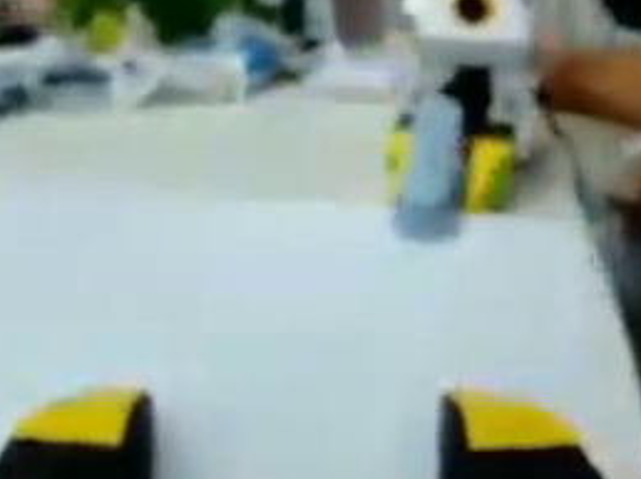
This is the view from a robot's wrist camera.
[INFO] pixel (406, 385) depth (from camera) (centimeters): 15
[INFO] estimated 3D distance, pixel (277, 204) to pixel (160, 107) (centimeters): 32
[INFO] pixel (160, 107) distance from viewpoint (centimeters): 53
[INFO] pixel (309, 219) distance to camera (centimeters): 26
[INFO] larger camera distance pixel (182, 157) or pixel (505, 259): pixel (182, 157)
